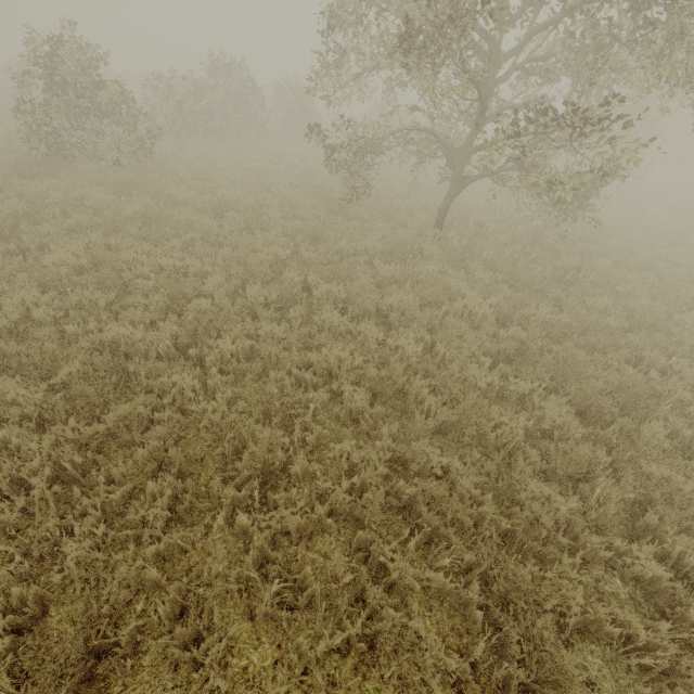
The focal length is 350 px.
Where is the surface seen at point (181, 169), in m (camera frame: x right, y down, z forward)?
(-5.51, -5.90, 11.55)

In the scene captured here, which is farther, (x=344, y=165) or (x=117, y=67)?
(x=117, y=67)

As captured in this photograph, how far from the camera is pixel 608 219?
13.6m

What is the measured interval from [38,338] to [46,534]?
330 cm

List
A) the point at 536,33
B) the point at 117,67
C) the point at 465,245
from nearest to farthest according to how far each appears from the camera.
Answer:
1. the point at 536,33
2. the point at 465,245
3. the point at 117,67

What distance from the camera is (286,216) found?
10.4 meters

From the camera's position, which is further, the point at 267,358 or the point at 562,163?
the point at 562,163

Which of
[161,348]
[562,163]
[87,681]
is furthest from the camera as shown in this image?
[562,163]

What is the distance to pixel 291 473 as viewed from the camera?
3.91 metres

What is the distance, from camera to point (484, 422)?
14.1 ft

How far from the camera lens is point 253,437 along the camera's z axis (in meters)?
3.87

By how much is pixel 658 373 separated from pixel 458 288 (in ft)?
12.7

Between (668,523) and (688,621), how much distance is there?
3.04ft

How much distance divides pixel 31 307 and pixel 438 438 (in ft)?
20.9

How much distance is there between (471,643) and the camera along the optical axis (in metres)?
3.07

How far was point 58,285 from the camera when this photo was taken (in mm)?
6129

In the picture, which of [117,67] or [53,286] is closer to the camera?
[53,286]

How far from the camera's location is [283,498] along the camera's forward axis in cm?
369

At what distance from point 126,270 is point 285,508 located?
5701mm

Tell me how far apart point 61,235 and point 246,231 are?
388 cm

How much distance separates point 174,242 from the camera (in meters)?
7.58

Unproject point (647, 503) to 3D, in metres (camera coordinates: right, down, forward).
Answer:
(3.75, 1.95, 4.33)

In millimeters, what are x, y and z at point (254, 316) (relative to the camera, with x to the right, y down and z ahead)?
(-1753, -584, 6562)
